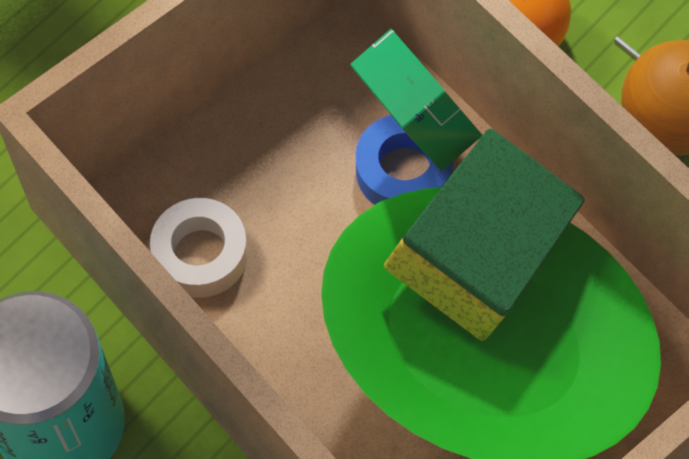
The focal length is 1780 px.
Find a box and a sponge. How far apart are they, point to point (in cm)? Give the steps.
Box: pixel (415, 100), depth ≈ 96.7 cm
Sponge: pixel (485, 234), depth ≈ 94.6 cm
Gap in the image plane ≈ 8.1 cm
Depth gap = 96.7 − 94.6 = 2.1 cm
Distance = √(gap in the image plane² + depth gap²) = √(8.1² + 2.1²) = 8.4 cm
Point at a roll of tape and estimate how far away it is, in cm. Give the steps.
Position in the image: (197, 220)
Edge pixels: (170, 207), (236, 280)
Size in the image = √((236 − 170)² + (280 − 207)²) = 98 px
Actual size ≈ 5.9 cm
Depth = focal length × actual size ÷ size in the image = 1780 × 5.9 ÷ 98 = 107.2 cm
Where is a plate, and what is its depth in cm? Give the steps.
Position in the image: (509, 380)
Edge pixels: (321, 286), (658, 377)
Size in the image = √((658 − 321)² + (377 − 286)²) = 349 px
Actual size ≈ 18.7 cm
Depth = focal length × actual size ÷ size in the image = 1780 × 18.7 ÷ 349 = 95.4 cm
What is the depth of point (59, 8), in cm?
114.0
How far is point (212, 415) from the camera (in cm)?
101.5
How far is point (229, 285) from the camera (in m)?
1.046
